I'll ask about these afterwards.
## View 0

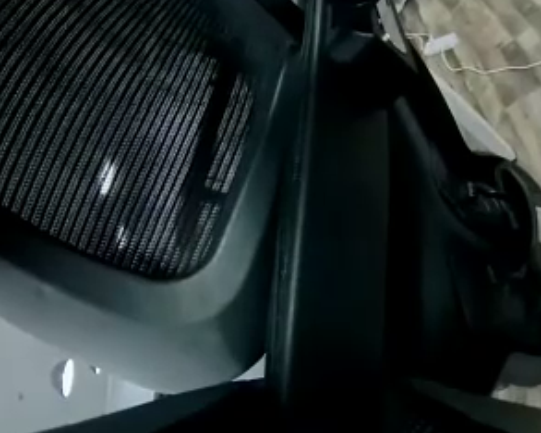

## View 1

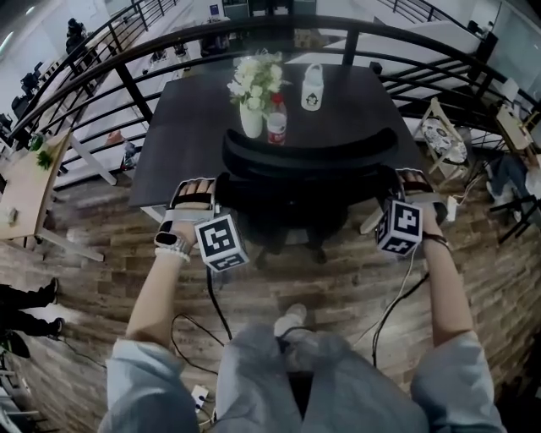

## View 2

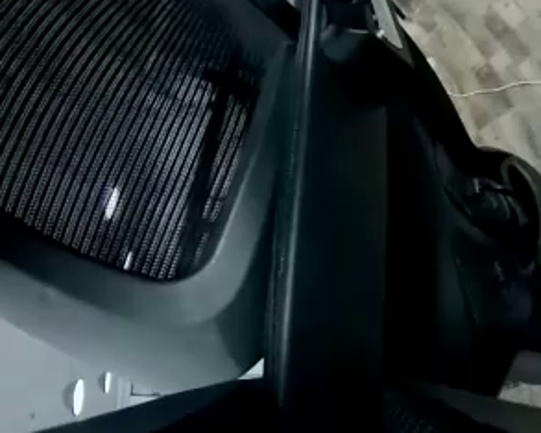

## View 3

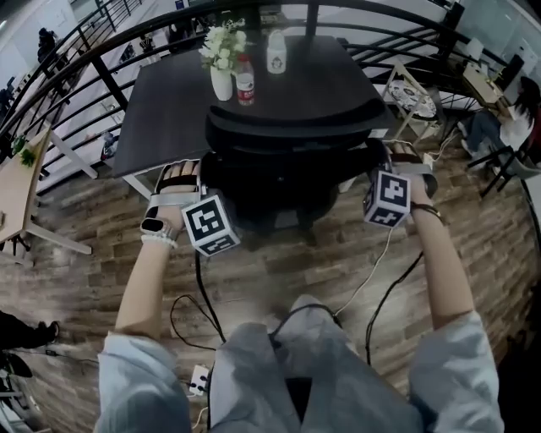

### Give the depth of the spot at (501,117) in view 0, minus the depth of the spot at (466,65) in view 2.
-22.4 centimeters

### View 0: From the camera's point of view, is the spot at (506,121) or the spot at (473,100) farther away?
The spot at (473,100)

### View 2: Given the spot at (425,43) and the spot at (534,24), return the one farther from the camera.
The spot at (425,43)

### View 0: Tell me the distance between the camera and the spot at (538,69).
74.1 centimeters

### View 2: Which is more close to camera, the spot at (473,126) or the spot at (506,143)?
The spot at (506,143)

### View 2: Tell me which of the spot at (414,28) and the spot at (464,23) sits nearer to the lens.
The spot at (464,23)

